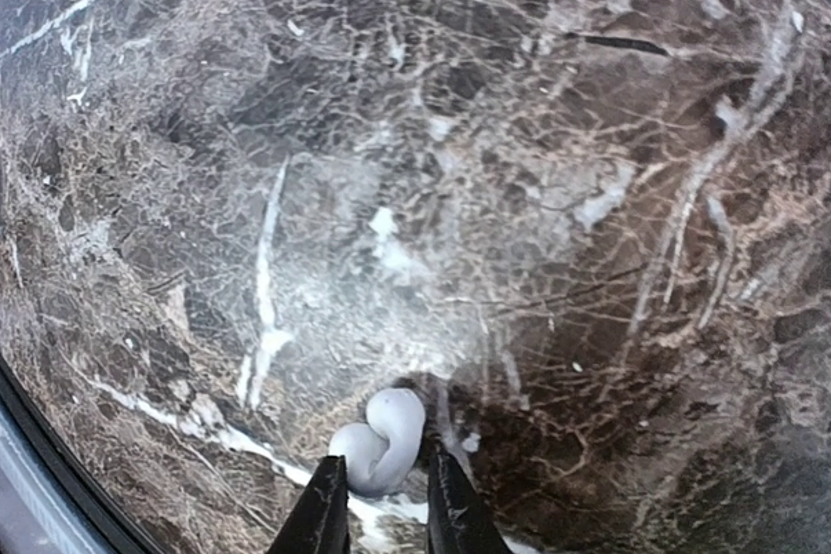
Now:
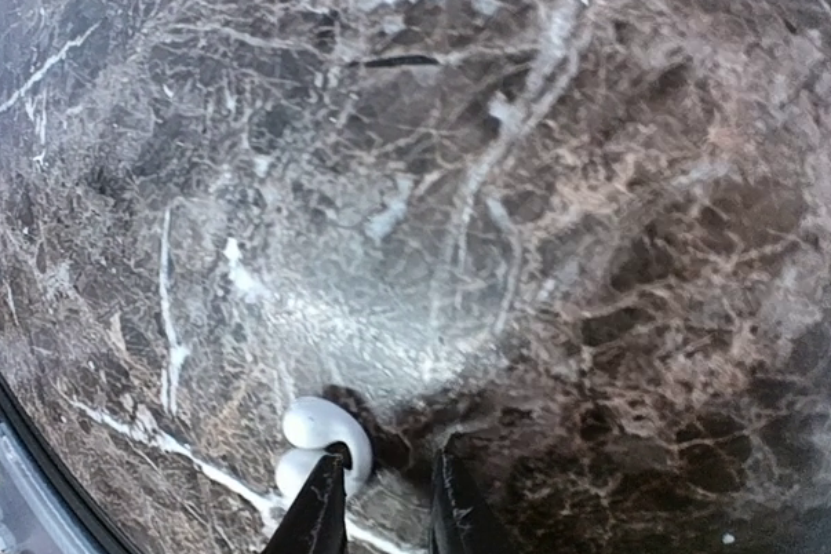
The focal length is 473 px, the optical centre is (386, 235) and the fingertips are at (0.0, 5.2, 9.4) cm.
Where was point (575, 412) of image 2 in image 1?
[755, 405]
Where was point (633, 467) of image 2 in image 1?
[790, 456]
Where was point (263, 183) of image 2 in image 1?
[441, 149]
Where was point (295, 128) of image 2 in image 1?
[492, 92]
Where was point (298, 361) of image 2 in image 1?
[461, 354]
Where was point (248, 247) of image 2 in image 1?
[409, 220]
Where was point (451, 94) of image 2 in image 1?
[680, 88]
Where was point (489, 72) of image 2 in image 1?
[718, 75]
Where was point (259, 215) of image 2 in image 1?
[431, 185]
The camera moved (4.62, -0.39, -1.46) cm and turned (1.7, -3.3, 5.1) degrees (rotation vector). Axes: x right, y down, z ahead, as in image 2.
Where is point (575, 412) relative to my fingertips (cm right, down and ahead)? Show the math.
Match in image 1: (755, 405)
Lens distortion: too large to triangulate
Estimated depth ≈ 8.1 cm
Right of the camera ≈ 3.6 cm
Down from the camera ≈ 3.4 cm
Offset = (right, down, depth) - fingertips = (3.6, 3.4, 8.1) - (0.0, 5.2, 9.4) = (3.6, -1.8, -1.3) cm
Would closing now pinch that exact spot? no
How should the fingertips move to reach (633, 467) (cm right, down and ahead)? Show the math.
Match in image 1: (790, 456)
Lens distortion: too large to triangulate
Estimated depth ≈ 7.5 cm
Right of the camera ≈ 4.8 cm
Down from the camera ≈ 4.5 cm
Offset = (right, down, depth) - fingertips = (4.8, 4.5, 7.5) - (0.0, 5.2, 9.4) = (4.8, -0.7, -1.9) cm
Would closing now pinch that exact spot? maybe
